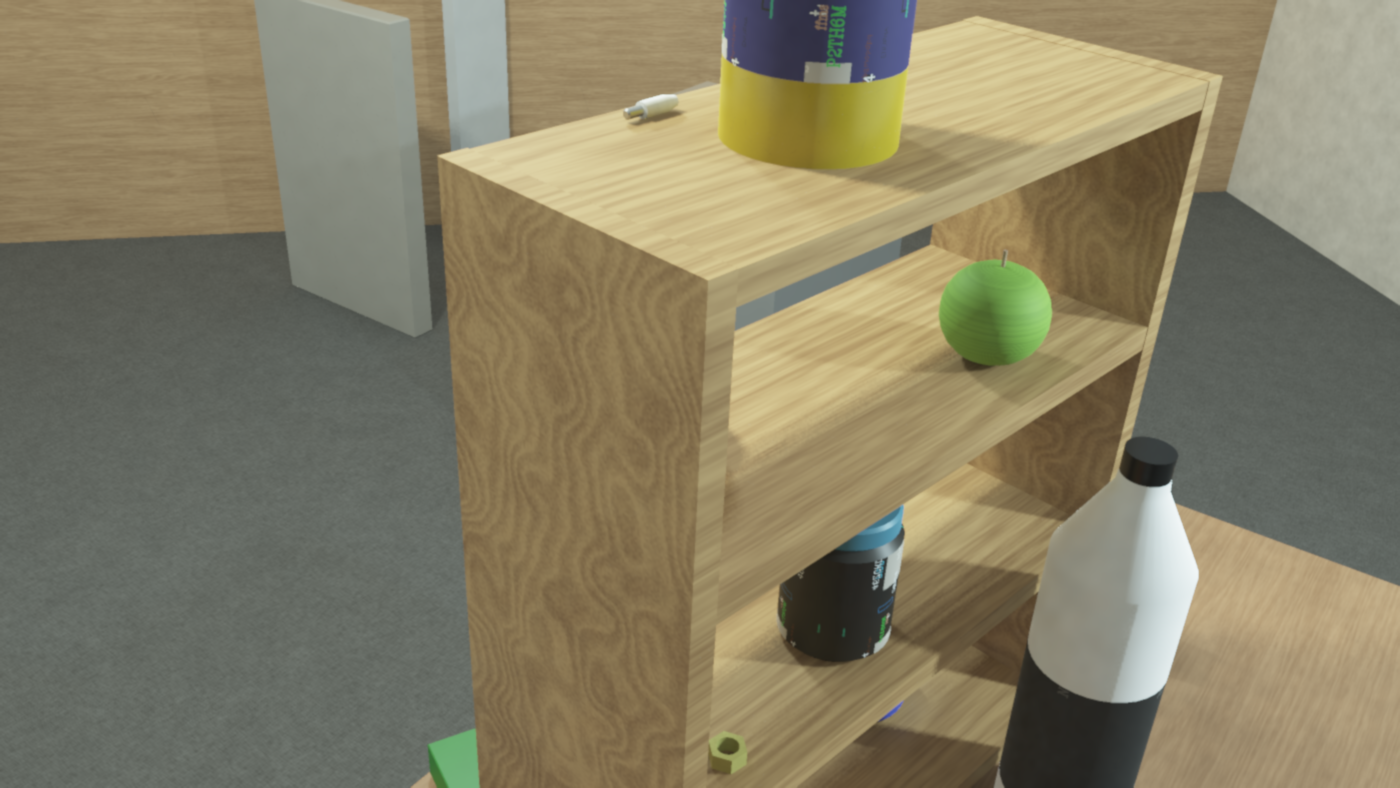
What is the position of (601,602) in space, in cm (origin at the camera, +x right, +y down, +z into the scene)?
(-4.7, 9.9, 60.1)

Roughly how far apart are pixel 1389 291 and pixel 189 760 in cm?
334.5

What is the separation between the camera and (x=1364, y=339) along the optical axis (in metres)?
3.386

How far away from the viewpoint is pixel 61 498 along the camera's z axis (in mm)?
2526

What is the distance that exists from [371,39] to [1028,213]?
7.537 feet

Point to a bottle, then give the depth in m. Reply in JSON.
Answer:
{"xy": [1102, 632], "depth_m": 0.750}

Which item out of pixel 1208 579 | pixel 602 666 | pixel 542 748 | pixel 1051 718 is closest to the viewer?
pixel 602 666

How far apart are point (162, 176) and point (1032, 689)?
10.957ft

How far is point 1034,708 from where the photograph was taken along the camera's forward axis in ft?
2.657

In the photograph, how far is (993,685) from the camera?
981 mm

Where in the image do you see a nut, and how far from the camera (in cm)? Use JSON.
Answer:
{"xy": [725, 760], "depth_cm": 67.8}

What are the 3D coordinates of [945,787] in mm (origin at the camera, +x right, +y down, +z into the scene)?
(173, 278, 890)

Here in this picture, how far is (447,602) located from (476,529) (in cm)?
170.0

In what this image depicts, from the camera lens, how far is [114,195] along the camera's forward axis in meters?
3.550

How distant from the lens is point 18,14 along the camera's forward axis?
3.267 m

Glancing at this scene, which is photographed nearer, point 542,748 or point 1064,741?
point 542,748

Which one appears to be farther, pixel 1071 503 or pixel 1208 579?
pixel 1208 579

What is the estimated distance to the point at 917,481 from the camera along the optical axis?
660 mm

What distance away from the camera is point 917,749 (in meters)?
0.920
